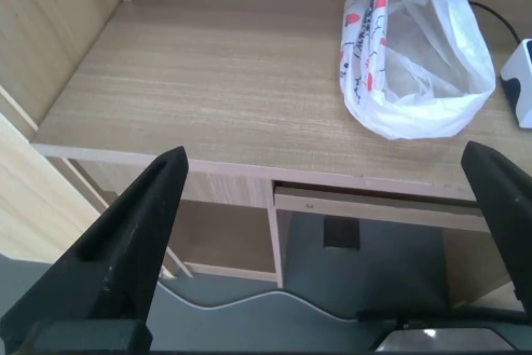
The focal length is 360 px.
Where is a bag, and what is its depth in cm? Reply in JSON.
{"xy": [409, 58], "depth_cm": 54.5}
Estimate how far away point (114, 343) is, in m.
0.063
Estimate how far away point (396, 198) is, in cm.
52.2
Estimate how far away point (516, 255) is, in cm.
9.9
